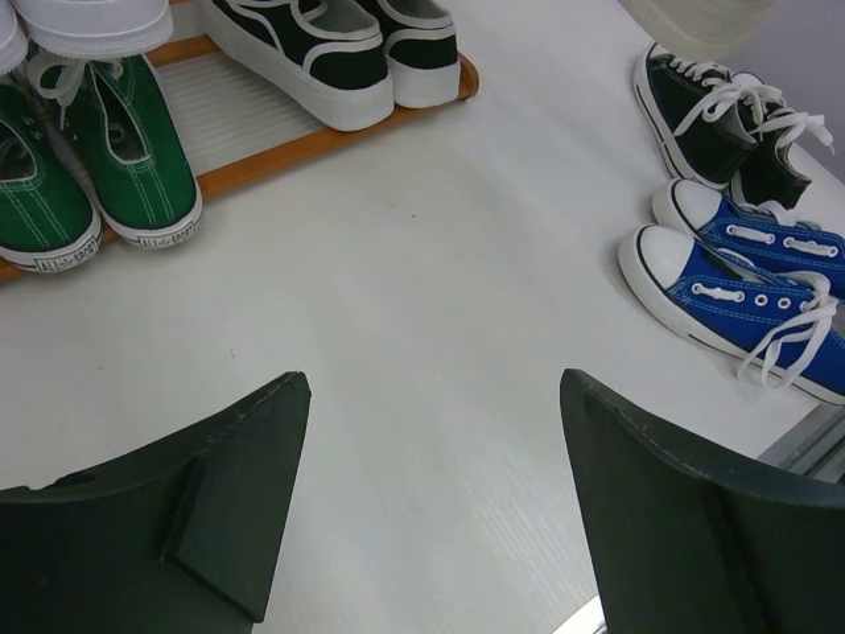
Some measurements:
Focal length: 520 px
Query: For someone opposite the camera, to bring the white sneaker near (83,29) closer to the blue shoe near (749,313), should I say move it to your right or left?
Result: left
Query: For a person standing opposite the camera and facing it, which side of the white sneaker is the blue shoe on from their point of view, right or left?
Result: left
